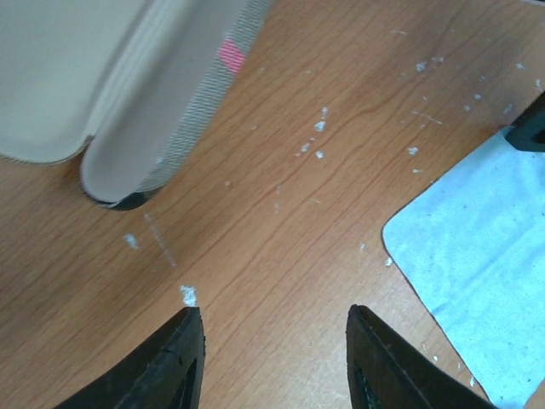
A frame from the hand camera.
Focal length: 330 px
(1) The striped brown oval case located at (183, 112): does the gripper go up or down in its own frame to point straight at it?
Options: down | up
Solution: up
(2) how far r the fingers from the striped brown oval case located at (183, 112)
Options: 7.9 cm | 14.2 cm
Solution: 7.9 cm
